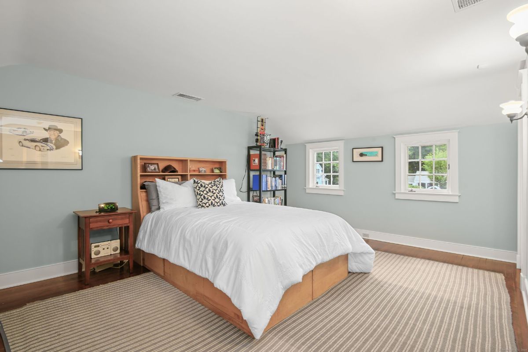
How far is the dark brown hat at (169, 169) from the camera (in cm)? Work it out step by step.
Edges: (161, 171), (178, 171)
True size ≈ 25.2 cm
Size in pixels = 178 − 161 = 17 px
Focal length ≈ 260 px
Distance from the camera = focal length × true size / size in pixels = 260 × 25.2 / 17 = 385.4 cm
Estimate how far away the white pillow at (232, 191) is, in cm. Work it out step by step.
Edges: (228, 178), (233, 202)
True size ≈ 37.3 cm
Size in pixels = √((233 − 228)² + (202 − 178)²) = 25 px
Distance from the camera = focal length × true size / size in pixels = 260 × 37.3 / 25 = 387.9 cm
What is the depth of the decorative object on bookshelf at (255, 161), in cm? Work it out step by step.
Edges: (254, 153), (254, 169)
True size ≈ 32.0 cm
Size in pixels = 169 − 153 = 16 px
Distance from the camera = focal length × true size / size in pixels = 260 × 32.0 / 16 = 520.0 cm
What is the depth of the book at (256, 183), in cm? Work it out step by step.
Edges: (255, 174), (255, 190)
True size ≈ 31.8 cm
Size in pixels = 190 − 174 = 16 px
Distance from the camera = focal length × true size / size in pixels = 260 × 31.8 / 16 = 516.8 cm
